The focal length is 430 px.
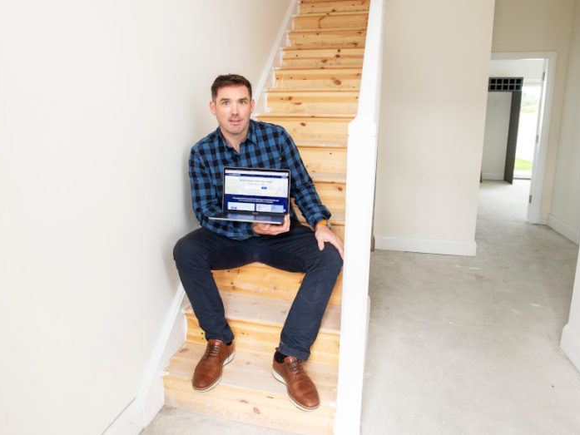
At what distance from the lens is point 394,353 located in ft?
6.58

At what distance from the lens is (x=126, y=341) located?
141 cm

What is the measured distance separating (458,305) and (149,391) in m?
1.79

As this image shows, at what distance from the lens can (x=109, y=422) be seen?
1.34 metres

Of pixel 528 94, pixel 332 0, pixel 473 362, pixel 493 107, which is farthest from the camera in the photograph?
pixel 528 94

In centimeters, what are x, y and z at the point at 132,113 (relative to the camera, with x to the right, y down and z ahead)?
(-51, -34, 138)

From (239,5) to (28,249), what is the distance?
1.85 meters

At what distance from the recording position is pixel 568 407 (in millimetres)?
1637

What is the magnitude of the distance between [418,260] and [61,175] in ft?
8.99

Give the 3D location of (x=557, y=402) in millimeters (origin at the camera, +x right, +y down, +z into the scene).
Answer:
(1041, 721, 1661)

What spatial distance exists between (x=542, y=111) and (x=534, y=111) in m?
6.55

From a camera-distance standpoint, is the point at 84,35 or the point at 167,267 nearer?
the point at 84,35

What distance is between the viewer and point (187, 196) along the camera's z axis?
70.8 inches

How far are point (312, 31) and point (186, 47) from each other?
1688mm

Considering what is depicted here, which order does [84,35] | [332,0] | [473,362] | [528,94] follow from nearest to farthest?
[84,35]
[473,362]
[332,0]
[528,94]

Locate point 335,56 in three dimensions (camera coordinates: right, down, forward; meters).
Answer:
(0.32, -1.11, 2.94)

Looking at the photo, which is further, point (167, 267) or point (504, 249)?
point (504, 249)

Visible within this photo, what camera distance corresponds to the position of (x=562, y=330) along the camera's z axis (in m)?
2.09

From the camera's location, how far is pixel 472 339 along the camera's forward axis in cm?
213

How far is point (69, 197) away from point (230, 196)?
1.86 feet

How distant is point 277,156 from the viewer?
1.78m

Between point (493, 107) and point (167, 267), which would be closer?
point (167, 267)

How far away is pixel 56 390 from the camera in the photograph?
1109mm
